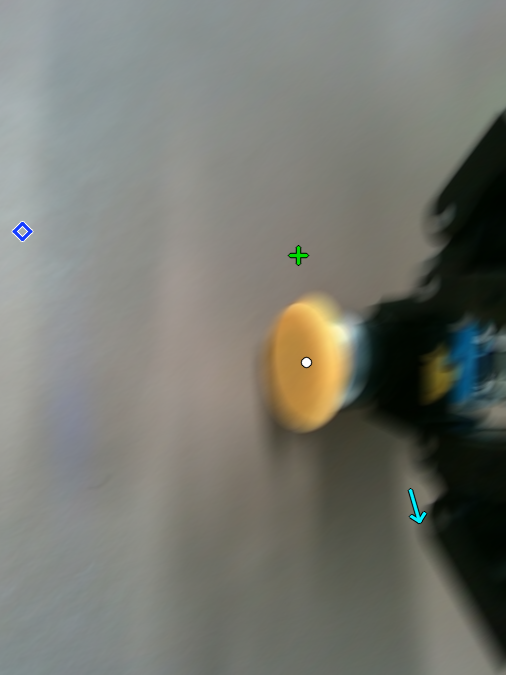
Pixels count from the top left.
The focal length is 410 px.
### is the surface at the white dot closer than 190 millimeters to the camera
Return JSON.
{"answer": true}

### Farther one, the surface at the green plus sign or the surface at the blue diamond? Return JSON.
{"answer": "surface at the green plus sign"}

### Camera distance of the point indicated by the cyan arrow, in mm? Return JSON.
{"answer_mm": 161}

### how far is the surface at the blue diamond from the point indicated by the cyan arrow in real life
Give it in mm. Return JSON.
{"answer_mm": 174}

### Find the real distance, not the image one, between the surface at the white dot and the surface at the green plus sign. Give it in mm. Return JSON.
{"answer_mm": 53}

